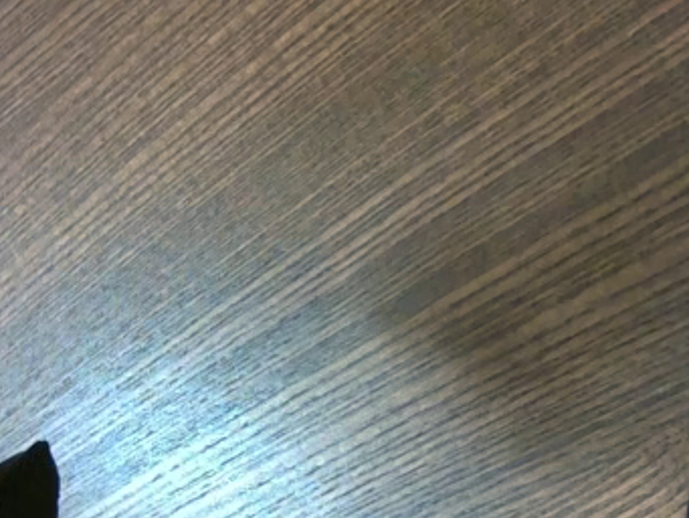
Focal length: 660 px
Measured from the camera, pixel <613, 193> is 0.131m away.
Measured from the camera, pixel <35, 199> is 0.183m away.
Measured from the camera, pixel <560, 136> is 0.135m away.
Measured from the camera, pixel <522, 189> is 0.138m away.
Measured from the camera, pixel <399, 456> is 0.148m away.
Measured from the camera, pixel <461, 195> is 0.142m away.
